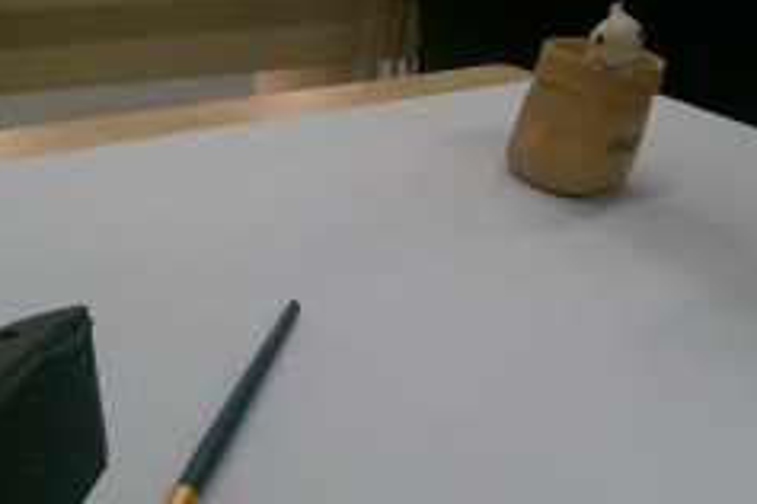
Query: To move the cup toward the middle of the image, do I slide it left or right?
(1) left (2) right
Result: 1
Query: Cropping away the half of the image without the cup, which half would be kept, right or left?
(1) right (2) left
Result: 1
